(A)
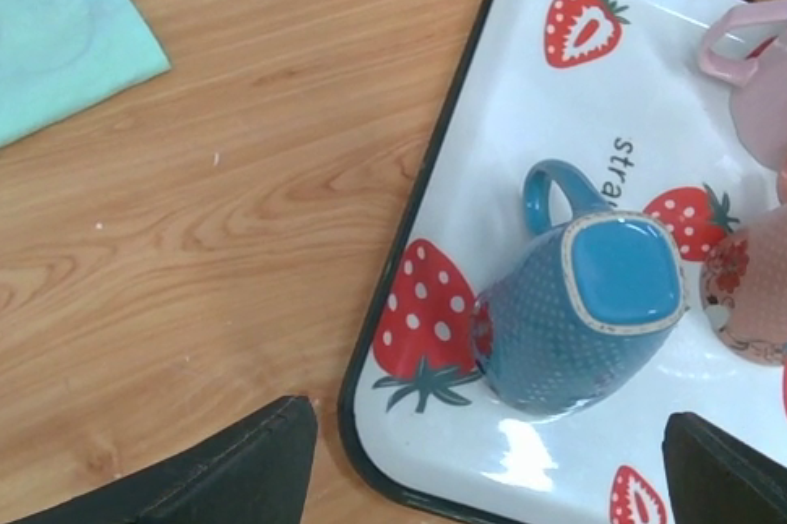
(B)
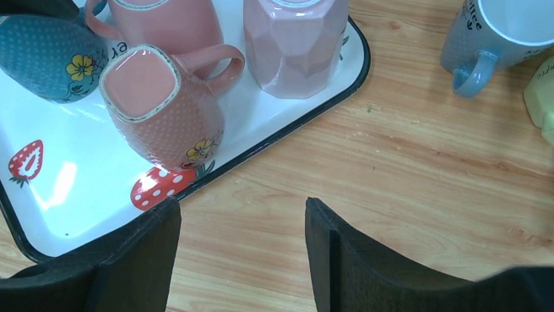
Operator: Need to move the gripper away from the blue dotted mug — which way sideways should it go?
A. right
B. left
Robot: A. right
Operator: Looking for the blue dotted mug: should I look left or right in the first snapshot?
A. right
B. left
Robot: A. right
